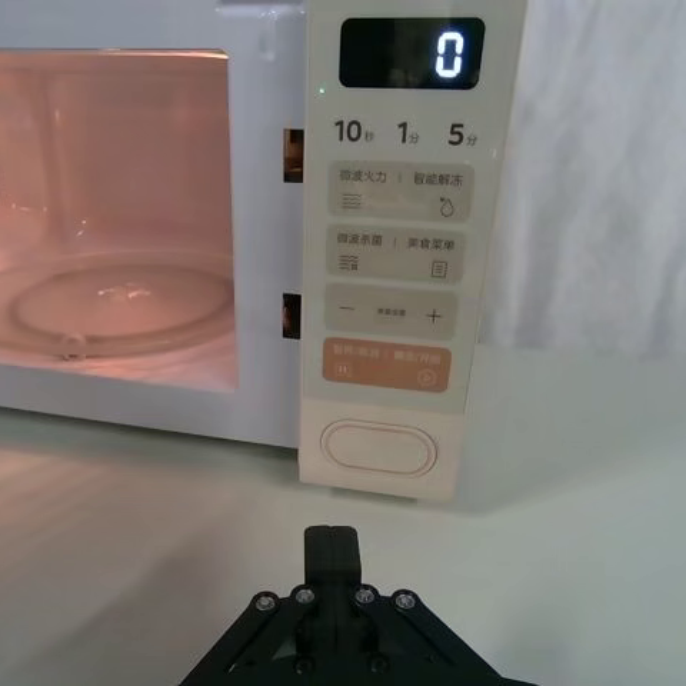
**Along whichever side is longest, how long is the cream pill-shaped button? Tell me briefly.**
Somewhere around 0.057 m.

**closer one? the cream pill-shaped button / the display
Tell me briefly.**
The display.

**is the orange key over 0.037 m wide
Answer yes or no.**
No.

**How far does the orange key extend at its longest? Tell me briefly.**
That's around 0.057 m.

